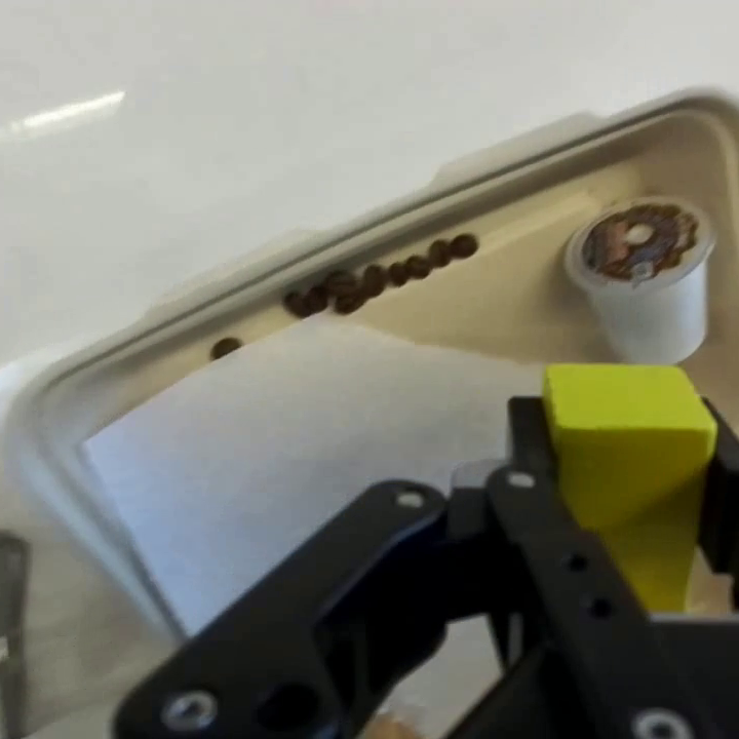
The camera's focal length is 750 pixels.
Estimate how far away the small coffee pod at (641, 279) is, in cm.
25.0
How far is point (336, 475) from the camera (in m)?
0.274
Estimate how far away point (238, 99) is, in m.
0.235
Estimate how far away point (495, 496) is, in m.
0.123
